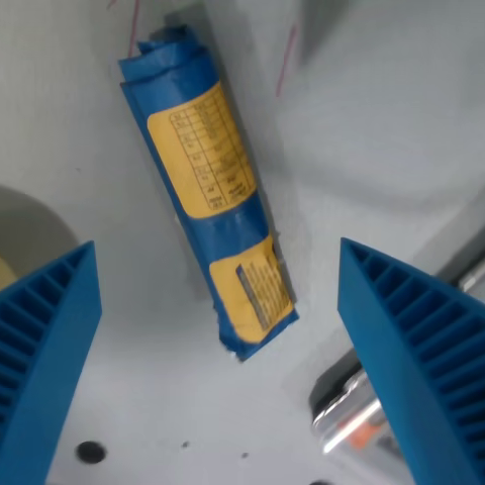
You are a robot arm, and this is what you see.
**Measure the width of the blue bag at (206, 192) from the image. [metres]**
Approx. 0.038 m.

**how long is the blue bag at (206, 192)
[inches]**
Approx. 5.8 in.

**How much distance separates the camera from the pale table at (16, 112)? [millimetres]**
Approx. 268 mm.

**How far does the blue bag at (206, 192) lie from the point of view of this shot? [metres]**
Approx. 0.255 m.

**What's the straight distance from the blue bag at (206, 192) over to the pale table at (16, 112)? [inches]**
Approx. 3.6 in.

